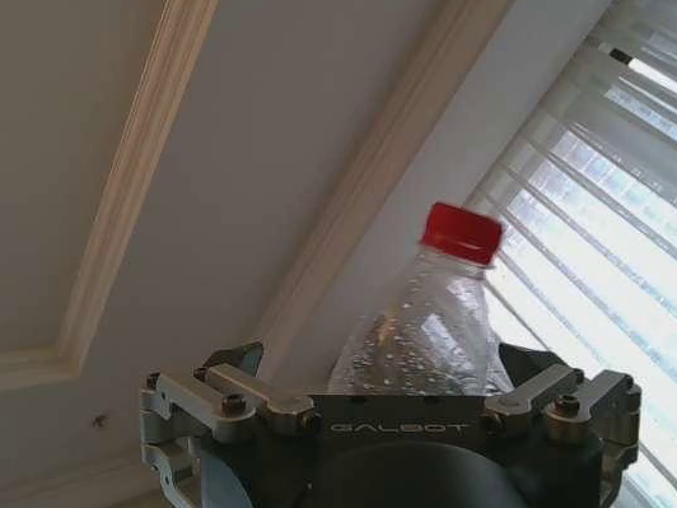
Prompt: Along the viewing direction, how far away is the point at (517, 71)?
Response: About 2.151m.

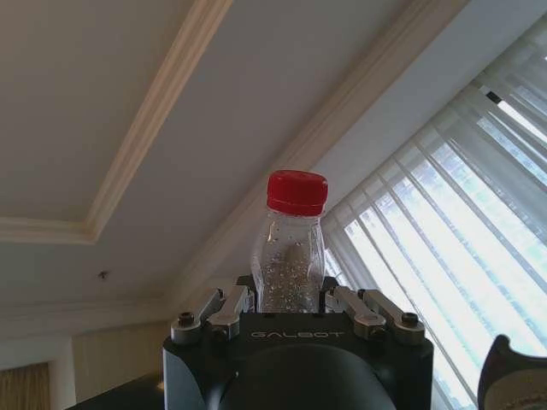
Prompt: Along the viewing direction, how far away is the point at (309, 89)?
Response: About 2.026m.

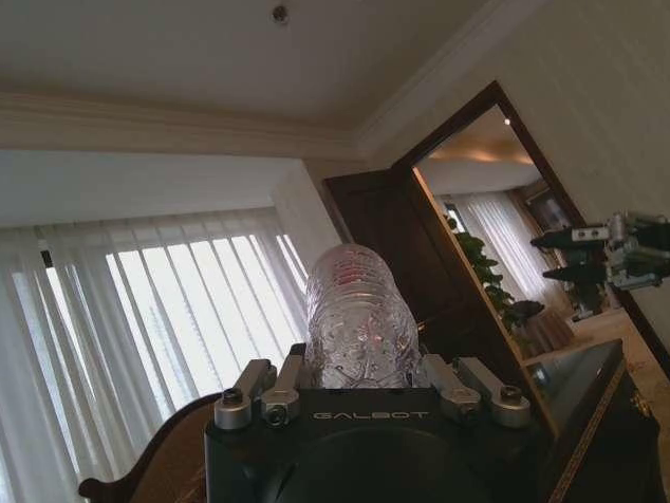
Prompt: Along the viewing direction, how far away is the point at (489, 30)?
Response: About 2.497m.

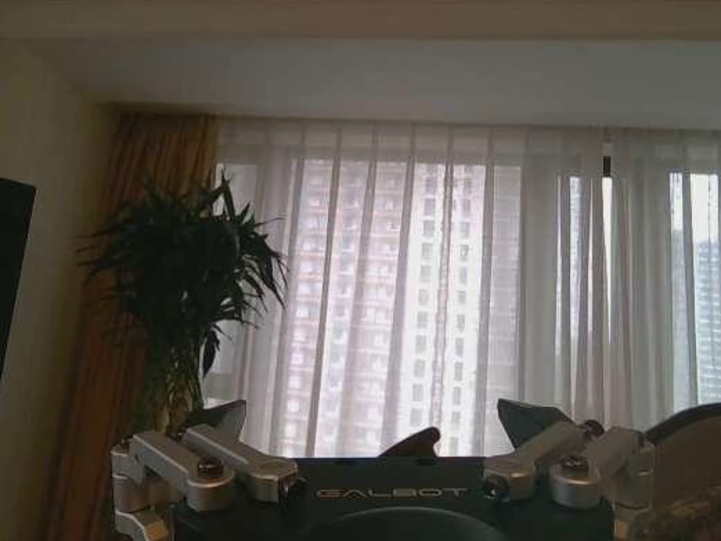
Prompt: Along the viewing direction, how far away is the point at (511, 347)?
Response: About 2.542m.

